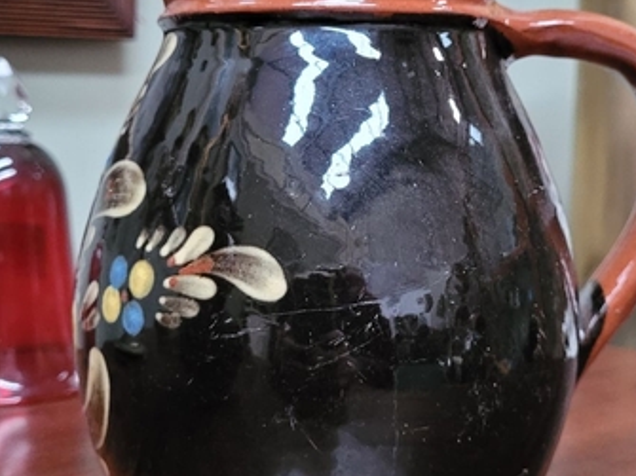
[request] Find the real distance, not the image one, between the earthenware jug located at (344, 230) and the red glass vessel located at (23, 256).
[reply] about 0.338 metres
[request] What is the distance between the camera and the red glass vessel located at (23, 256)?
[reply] about 0.716 metres
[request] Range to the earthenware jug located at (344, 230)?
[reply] about 0.412 metres
